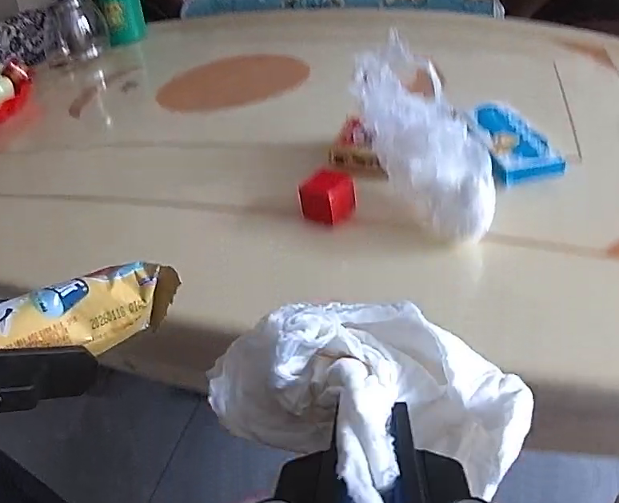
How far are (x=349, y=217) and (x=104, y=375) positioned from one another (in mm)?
710

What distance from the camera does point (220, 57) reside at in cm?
71.6

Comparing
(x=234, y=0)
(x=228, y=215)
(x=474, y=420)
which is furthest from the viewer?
(x=234, y=0)

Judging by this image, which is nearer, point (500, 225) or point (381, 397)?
point (381, 397)

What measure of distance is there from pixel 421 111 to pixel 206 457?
2.036 ft

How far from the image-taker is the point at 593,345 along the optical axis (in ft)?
0.845

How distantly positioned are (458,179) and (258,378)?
23.5 cm

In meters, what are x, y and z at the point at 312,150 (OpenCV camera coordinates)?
(0.001, -0.095, 0.457)

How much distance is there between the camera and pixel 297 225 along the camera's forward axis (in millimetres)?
373

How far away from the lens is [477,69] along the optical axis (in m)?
0.588

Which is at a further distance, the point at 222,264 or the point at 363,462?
the point at 222,264

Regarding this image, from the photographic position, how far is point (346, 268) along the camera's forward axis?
0.332 meters

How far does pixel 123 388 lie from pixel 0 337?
2.575 feet

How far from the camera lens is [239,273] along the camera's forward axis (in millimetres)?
342

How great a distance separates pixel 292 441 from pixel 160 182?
377 millimetres

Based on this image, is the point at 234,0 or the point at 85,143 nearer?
the point at 85,143

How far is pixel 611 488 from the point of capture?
57.2 centimetres

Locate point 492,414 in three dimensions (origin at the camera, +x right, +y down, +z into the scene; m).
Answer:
(0.045, 0.040, 0.111)

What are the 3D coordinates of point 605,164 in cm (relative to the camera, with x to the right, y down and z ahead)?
(27.5, -8.9, 40.1)

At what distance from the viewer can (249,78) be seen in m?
0.625

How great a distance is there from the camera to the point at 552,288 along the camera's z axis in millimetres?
296

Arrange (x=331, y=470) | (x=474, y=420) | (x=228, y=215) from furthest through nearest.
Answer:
(x=228, y=215) > (x=474, y=420) > (x=331, y=470)

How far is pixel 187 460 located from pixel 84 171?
0.478 metres
